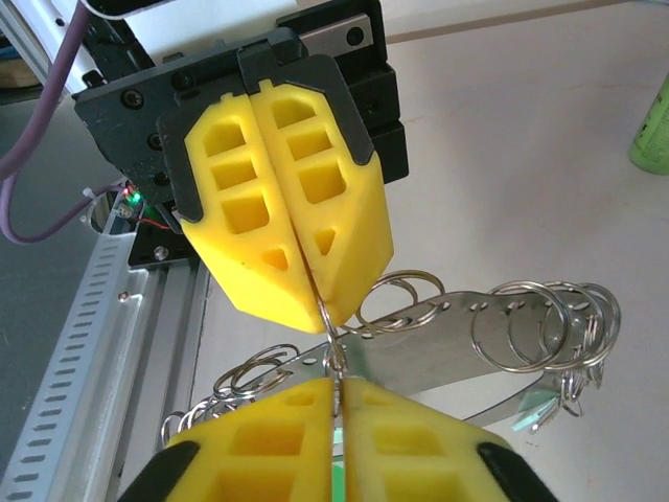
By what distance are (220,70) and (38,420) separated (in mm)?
323

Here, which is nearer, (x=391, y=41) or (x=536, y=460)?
(x=536, y=460)

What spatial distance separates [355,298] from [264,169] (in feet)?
0.125

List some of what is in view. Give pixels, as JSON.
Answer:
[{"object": "key", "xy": [532, 419]}, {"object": "keyring", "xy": [481, 352]}]

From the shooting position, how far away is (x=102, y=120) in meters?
0.123

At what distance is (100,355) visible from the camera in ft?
1.107

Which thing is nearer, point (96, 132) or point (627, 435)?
point (96, 132)

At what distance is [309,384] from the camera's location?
0.086 meters

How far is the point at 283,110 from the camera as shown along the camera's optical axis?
11.1 cm

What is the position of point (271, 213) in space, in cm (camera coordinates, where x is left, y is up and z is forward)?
(1.4, 0.9, 9.5)

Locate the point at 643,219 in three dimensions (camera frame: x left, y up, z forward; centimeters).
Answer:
(-26.1, 2.7, 34.1)

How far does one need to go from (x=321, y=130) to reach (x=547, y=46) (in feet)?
1.845

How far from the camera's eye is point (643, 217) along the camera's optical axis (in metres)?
0.343

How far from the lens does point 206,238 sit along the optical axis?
94 millimetres

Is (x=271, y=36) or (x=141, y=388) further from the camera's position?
(x=141, y=388)

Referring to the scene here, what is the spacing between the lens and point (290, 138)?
0.104m

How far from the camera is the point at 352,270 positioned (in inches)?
3.67

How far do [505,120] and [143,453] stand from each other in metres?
0.459
